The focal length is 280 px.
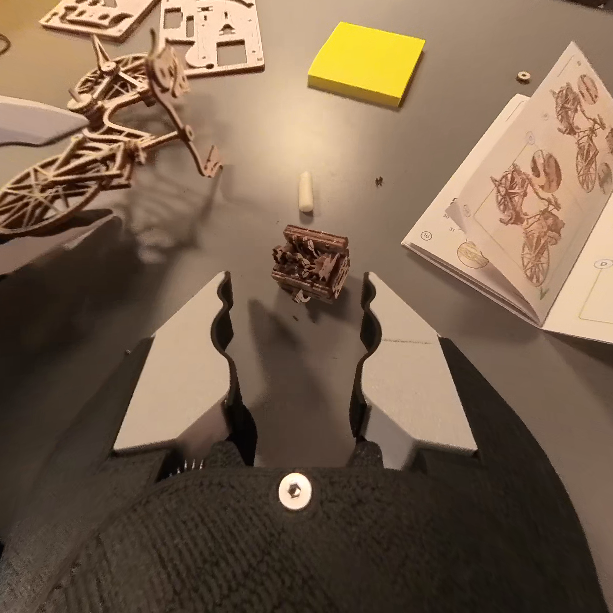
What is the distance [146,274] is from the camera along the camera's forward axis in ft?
0.549

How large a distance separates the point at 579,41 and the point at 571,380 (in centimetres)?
30.1

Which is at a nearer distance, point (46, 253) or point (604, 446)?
point (604, 446)

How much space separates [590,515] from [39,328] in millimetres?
293

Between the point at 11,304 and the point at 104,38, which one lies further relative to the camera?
the point at 104,38

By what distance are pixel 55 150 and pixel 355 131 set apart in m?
0.226

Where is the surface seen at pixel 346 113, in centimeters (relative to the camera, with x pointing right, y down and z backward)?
(3.1, -15.2, -21.3)

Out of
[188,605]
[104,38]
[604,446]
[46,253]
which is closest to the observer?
[188,605]

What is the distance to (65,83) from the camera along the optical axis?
22.2 cm

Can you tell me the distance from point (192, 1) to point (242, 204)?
24.8 centimetres

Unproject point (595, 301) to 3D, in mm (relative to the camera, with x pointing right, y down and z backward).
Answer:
(152, -3, -152)

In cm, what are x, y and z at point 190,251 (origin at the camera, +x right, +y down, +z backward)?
(-7.4, -3.5, -17.3)

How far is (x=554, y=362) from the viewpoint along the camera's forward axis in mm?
154

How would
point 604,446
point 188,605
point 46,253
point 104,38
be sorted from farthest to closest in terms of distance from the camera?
point 104,38 → point 46,253 → point 604,446 → point 188,605

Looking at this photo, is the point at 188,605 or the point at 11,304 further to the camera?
the point at 11,304

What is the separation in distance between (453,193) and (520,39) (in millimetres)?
192

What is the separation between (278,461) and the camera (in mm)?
137

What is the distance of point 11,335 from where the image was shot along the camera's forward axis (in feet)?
0.505

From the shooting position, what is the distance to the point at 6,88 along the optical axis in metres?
0.220

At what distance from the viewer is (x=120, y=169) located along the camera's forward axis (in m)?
0.142

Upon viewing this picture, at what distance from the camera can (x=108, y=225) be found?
0.178m

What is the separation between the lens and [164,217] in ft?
0.593

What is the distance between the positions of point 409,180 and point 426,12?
0.204 metres
